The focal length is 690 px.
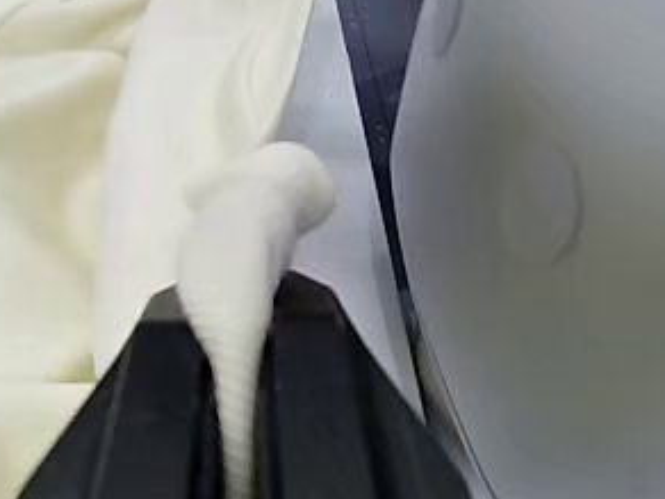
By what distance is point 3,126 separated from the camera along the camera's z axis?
207mm

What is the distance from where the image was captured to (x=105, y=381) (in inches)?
2.58

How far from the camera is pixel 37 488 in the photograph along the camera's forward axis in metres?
0.060

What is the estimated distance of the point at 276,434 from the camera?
0.199ft

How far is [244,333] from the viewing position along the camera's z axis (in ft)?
0.228

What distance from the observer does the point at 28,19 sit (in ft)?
0.850

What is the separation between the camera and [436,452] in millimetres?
63

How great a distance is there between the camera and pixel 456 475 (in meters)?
0.062

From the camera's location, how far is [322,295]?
7.8 cm
